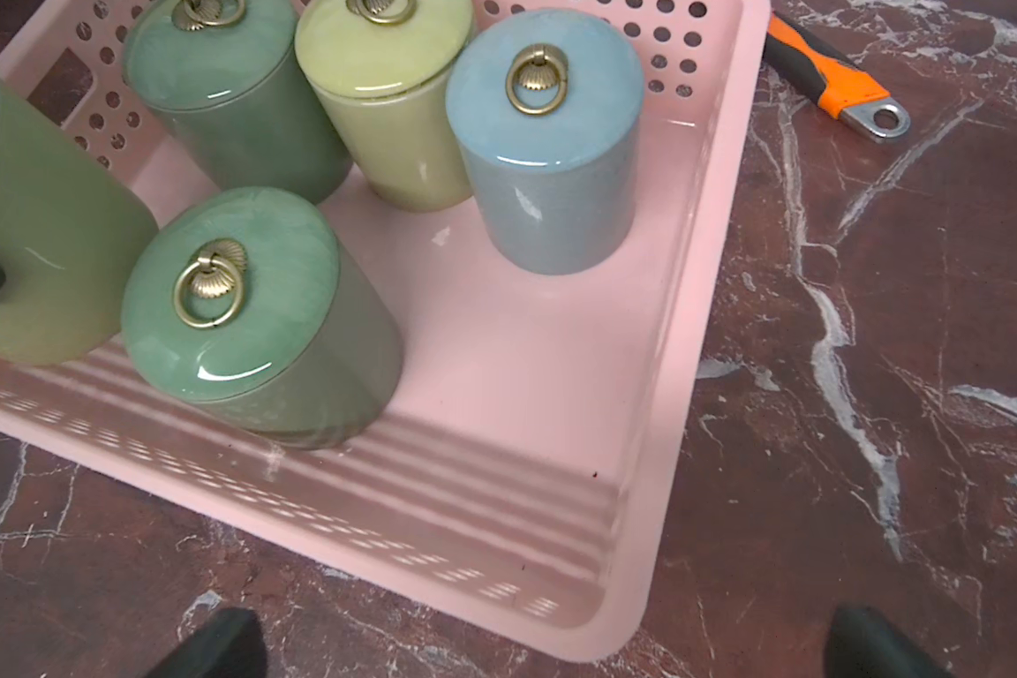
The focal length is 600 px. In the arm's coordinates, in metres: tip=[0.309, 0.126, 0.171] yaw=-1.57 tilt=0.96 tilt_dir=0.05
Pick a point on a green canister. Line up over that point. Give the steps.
Green canister: pixel (258, 318)
Where the gripper would land: (563, 640)
Error right in the picture ≈ -0.102 m
Error up in the picture ≈ 0.089 m
Picture right, in the arm's axes = (cos(yaw), sin(yaw)) = (cos(-1.57), sin(-1.57)) = (0.001, -1.000)
Picture up, in the arm's axes = (-sin(yaw), cos(yaw)) = (1.000, 0.001)
Move = error right · picture right + error up · picture up = -0.102 · (0.001, -1.000) + 0.089 · (1.000, 0.001) = (0.089, 0.102) m
New position = tip + move = (0.309, 0.126) + (0.089, 0.102) = (0.398, 0.228) m
Distance to move = √(0.089² + 0.102²) = 0.135 m
Lined up before the move (within 0.02 m)? 0.135 ≥ 0.02, so no
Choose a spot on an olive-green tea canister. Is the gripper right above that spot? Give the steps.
Olive-green tea canister: pixel (387, 27)
Where the gripper would land: (563, 640)
Error right in the picture ≈ -0.070 m
Error up in the picture ≈ 0.208 m
Picture right, in the arm's axes = (cos(yaw), sin(yaw)) = (cos(-1.57), sin(-1.57)) = (0.001, -1.000)
Picture up, in the arm's axes = (-sin(yaw), cos(yaw)) = (1.000, 0.001)
Move = error right · picture right + error up · picture up = -0.070 · (0.001, -1.000) + 0.208 · (1.000, 0.001) = (0.208, 0.070) m
New position = tip + move = (0.309, 0.126) + (0.208, 0.070) = (0.517, 0.196) m
Distance to move = √(0.208² + 0.070²) = 0.219 m
Lined up (within 0.02 m)? 0.219 ≥ 0.02, so no
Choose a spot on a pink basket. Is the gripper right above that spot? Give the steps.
Pink basket: pixel (493, 501)
Where the gripper would land: (563, 640)
Error right in the picture ≈ -0.033 m
Error up in the picture ≈ 0.050 m
Picture right, in the arm's axes = (cos(yaw), sin(yaw)) = (cos(-1.57), sin(-1.57)) = (0.001, -1.000)
Picture up, in the arm's axes = (-sin(yaw), cos(yaw)) = (1.000, 0.001)
Move = error right · picture right + error up · picture up = -0.033 · (0.001, -1.000) + 0.050 · (1.000, 0.001) = (0.050, 0.033) m
New position = tip + move = (0.309, 0.126) + (0.050, 0.033) = (0.359, 0.159) m
Distance to move = √(0.050² + 0.033²) = 0.060 m
Lined up (within 0.02 m)? 0.060 ≥ 0.02, so no
